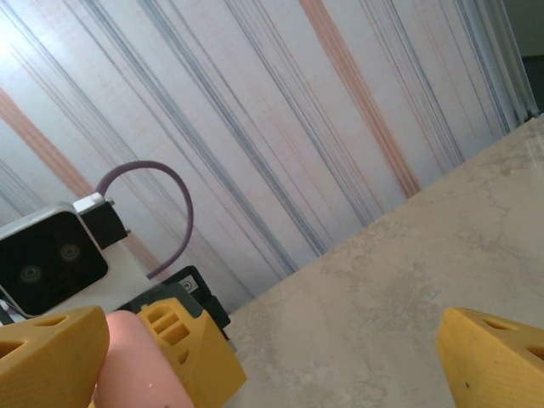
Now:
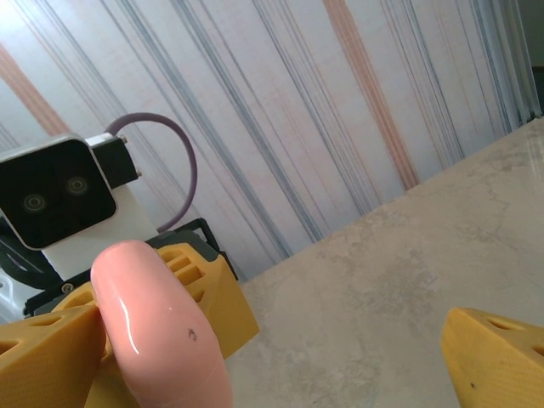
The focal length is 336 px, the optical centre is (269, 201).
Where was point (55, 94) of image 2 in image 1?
[54, 129]
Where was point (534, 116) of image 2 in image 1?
[531, 115]
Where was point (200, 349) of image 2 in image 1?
out of view
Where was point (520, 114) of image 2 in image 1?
[517, 113]
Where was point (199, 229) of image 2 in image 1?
[190, 276]
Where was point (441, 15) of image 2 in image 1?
[428, 23]
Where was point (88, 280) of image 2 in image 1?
hidden
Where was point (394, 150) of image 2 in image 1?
[392, 158]
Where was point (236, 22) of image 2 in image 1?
[225, 46]
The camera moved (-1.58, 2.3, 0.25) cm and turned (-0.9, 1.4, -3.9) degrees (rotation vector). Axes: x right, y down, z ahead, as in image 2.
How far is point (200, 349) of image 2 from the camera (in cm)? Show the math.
Match in image 1: out of view, so can't triangulate
Estimated depth ≈ 7.5 cm
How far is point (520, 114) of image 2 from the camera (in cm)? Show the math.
Match in image 1: (517, 113)
Lens distortion: small
With the camera's turn undone = (517, 113) rotated by (0.9, -1.4, 3.9) degrees = (511, 126)
Shift in y = 126 − 114 = 12 px
Pixels from centre = 126 − 201 = -75 px
Depth = (focal length × move down − pixels from centre × move ahead) / shift = (336 × 2.3 − (-75) × 0.25) / 12 = (772.8 − (-18.75)) / 12 = 791.55 / 12 = 66.0 cm
